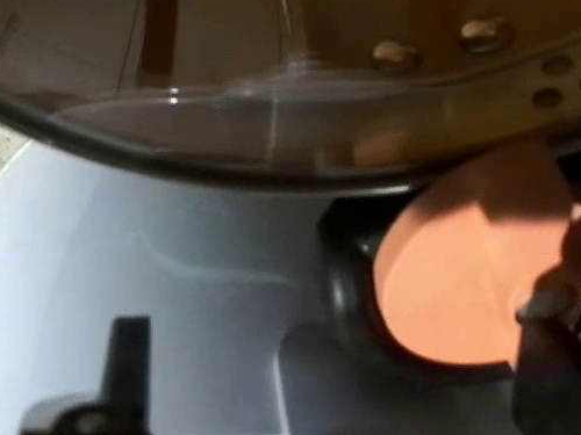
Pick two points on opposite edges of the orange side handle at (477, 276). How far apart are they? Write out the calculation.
Actual size ≈ 5.0 cm
Edge pixels: (403, 348), (571, 187)
Size in pixels = √((571 − 403)² + (348 − 187)²) = 233 px
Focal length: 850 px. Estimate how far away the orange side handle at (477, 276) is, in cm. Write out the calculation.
Depth = focal length × actual size / size in pixels = 850 × 5.0 / 233 = 18.2 cm
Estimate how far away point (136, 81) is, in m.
0.155
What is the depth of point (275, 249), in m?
0.265
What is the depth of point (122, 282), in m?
0.275
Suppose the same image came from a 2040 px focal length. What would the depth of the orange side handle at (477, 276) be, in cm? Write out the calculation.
Depth = focal length × actual size / size in pixels = 2040 × 5.0 / 233 = 43.8 cm
